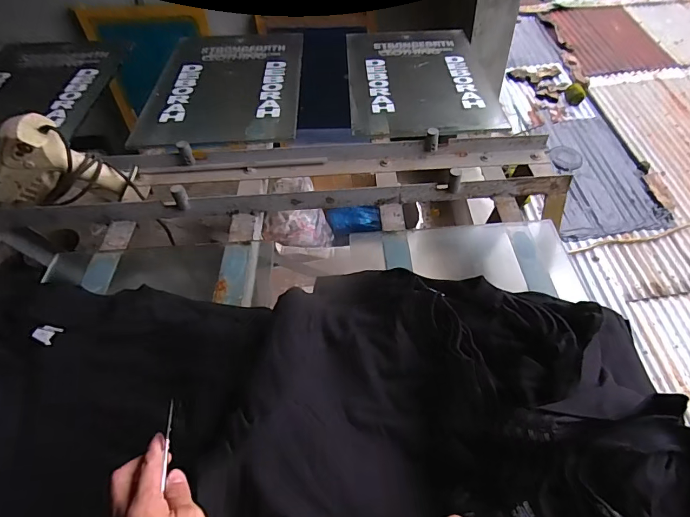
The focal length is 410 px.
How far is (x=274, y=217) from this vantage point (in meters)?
1.69

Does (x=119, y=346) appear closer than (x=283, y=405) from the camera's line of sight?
No

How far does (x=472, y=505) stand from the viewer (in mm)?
434

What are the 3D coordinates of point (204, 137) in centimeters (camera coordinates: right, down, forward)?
(-35.4, -31.0, 110.3)

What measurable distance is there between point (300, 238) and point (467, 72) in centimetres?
90.5

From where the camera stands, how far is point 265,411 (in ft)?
1.63

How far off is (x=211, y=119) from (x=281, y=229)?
0.61 metres

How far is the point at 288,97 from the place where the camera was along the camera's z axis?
1.21 meters

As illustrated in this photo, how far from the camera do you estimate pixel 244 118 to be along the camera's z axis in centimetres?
115.3

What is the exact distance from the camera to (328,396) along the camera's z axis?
1.707 ft

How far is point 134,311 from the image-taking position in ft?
2.19

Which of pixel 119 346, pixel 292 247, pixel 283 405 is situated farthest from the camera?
pixel 292 247

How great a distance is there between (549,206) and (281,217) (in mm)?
1083

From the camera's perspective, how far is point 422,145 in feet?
3.18

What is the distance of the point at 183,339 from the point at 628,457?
57.5 cm

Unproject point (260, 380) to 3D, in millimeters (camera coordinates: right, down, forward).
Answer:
(-105, 154, 538)

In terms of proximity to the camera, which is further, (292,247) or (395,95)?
(292,247)

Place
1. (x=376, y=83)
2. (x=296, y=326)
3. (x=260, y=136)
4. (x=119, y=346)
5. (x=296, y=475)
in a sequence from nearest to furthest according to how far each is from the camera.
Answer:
(x=296, y=475) < (x=296, y=326) < (x=119, y=346) < (x=260, y=136) < (x=376, y=83)

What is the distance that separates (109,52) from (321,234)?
1.00 meters

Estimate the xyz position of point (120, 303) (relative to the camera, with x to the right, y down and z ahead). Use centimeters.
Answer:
(-33.8, 6.7, 66.9)

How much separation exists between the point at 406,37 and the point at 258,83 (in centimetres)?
55.7

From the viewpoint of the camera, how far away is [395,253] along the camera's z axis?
2.654ft

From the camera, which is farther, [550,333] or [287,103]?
[287,103]
